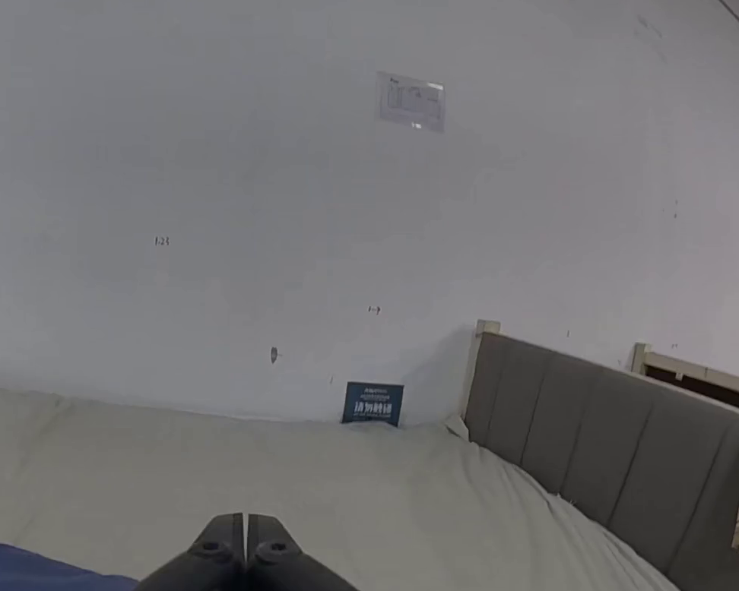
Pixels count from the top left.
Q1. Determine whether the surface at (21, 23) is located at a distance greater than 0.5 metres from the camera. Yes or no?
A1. Yes.

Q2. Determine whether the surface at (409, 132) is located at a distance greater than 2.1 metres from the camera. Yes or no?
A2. No.

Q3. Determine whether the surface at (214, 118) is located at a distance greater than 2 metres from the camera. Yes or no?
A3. No.

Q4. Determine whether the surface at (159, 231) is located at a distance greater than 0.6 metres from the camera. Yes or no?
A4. Yes.

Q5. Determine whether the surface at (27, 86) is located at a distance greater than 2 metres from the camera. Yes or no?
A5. No.

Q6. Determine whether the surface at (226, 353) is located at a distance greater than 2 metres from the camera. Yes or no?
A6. No.

